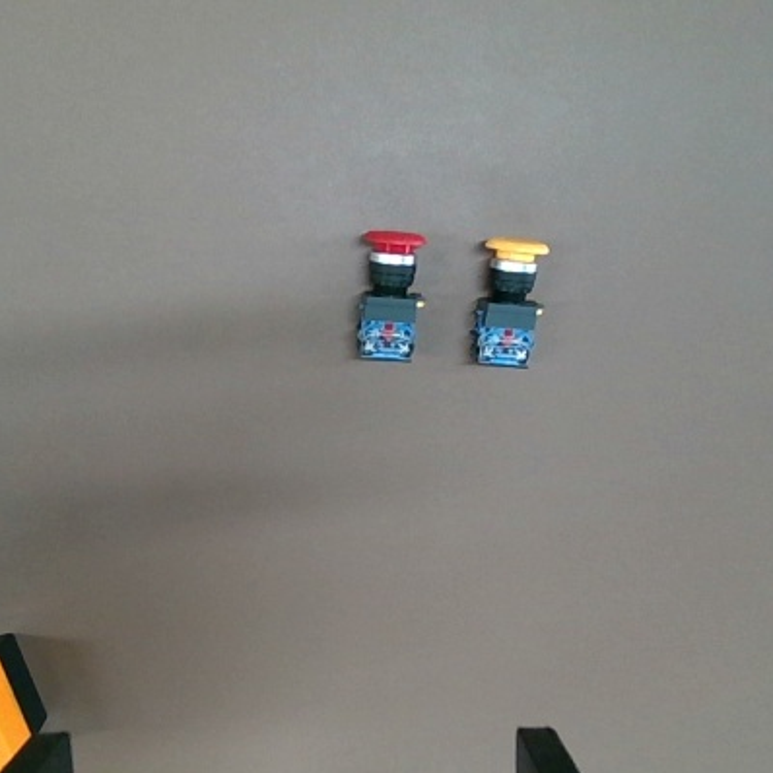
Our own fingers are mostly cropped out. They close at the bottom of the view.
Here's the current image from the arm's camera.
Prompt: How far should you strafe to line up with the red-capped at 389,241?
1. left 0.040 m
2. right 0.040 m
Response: 2.

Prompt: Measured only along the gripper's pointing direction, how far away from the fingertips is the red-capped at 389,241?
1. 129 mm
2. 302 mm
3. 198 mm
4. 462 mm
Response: 2.

